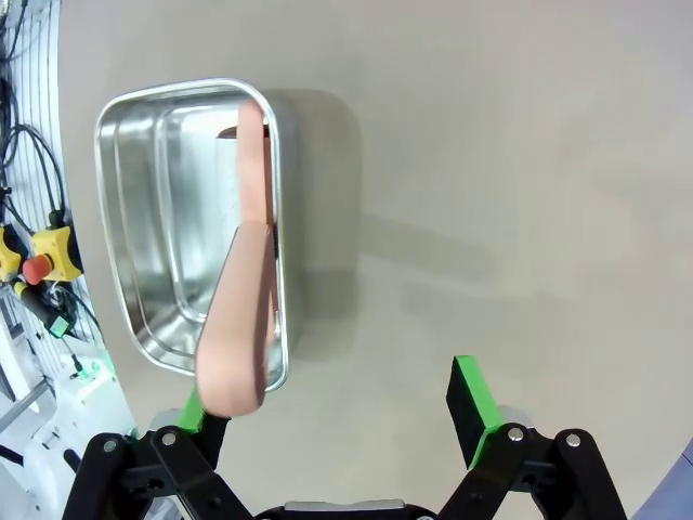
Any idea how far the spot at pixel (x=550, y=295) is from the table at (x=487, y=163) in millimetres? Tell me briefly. My estimate is 92 mm.
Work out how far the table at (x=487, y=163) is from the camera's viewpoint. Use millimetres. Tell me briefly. The table at (x=487, y=163) sits about 205 mm away.
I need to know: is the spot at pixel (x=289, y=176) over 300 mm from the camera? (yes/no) no
